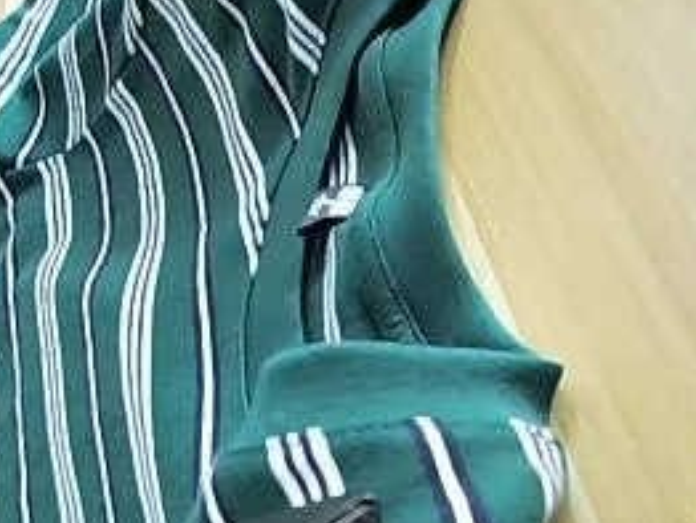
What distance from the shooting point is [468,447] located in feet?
0.44

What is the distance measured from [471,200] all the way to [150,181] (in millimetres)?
120

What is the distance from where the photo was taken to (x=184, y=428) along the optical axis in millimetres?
200

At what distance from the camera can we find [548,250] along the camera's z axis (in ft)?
0.54

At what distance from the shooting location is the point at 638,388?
133mm

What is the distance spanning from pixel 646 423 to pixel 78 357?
166mm

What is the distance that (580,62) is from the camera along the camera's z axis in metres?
0.19

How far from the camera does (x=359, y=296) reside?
0.18 m

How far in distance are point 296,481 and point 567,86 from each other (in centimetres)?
10.8

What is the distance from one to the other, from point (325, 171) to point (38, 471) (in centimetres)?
10.9

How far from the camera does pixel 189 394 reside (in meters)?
0.21

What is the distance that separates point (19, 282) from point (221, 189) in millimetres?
83

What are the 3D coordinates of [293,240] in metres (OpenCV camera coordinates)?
(-0.013, -0.004, 0.209)

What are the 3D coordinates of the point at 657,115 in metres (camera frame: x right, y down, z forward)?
(0.063, -0.031, 0.165)

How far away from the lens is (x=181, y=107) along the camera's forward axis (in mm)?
279

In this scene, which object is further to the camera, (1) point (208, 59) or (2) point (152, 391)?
(1) point (208, 59)

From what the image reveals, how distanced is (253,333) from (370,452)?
6.8 centimetres

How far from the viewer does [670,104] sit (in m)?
0.16

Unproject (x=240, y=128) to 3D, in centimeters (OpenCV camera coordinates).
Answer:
(-2.9, -3.6, 25.4)
